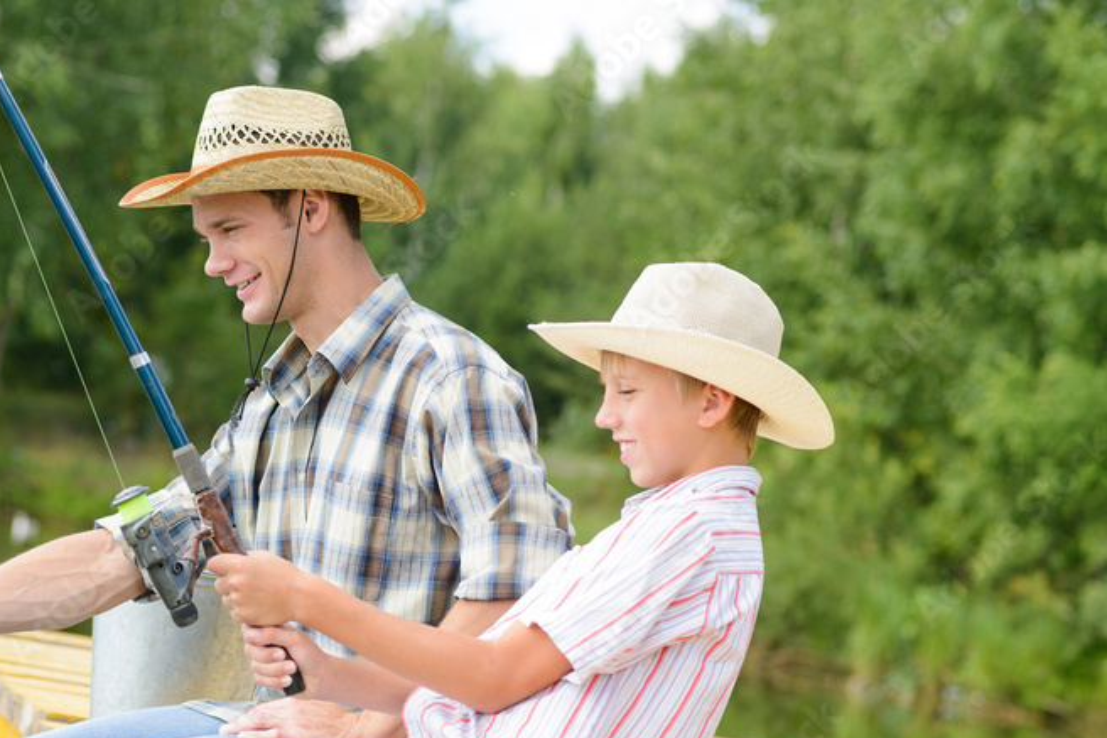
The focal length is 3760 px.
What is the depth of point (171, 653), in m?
6.26
